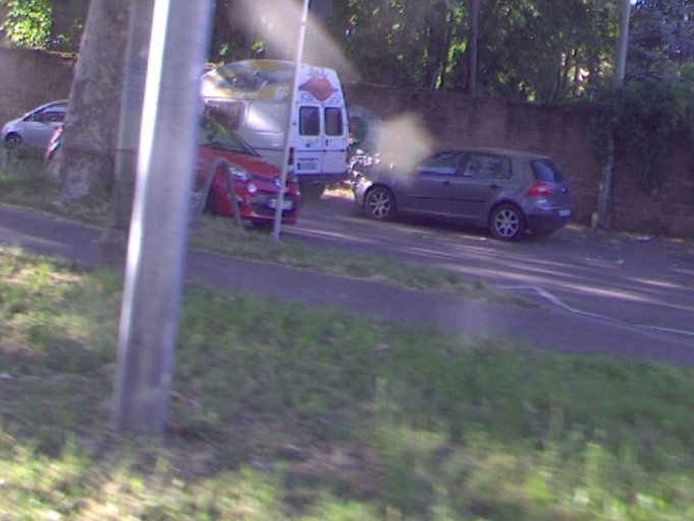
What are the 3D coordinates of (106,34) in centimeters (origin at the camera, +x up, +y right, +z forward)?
(242, -261, 1147)

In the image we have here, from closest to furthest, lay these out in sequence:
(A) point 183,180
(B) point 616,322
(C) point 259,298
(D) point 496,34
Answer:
(A) point 183,180
(C) point 259,298
(B) point 616,322
(D) point 496,34

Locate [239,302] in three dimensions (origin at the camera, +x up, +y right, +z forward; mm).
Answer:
(-273, -726, 7403)

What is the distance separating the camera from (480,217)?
17327 millimetres

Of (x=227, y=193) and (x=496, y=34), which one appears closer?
(x=227, y=193)

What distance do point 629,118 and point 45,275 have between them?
1450 centimetres

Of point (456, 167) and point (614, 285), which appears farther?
point (456, 167)

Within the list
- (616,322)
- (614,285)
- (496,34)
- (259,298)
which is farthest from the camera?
(496,34)

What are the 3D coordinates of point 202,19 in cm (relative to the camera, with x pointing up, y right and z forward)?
(97, -59, 429)

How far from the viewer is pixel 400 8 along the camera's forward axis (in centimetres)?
2731

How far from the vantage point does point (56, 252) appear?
876 cm

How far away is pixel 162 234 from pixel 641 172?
16.8 meters

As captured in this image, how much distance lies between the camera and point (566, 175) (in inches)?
817

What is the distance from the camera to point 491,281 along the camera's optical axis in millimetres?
11625

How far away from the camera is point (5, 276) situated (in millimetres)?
7642

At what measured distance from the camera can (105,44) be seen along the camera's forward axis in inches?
451

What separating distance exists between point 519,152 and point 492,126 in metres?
0.84

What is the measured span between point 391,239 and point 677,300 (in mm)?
5332

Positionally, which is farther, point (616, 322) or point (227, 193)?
point (227, 193)

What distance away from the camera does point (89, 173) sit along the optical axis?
11444 mm

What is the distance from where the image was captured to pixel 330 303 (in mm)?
8096

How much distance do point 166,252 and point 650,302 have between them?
843 cm

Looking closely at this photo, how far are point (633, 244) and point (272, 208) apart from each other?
8.08 m
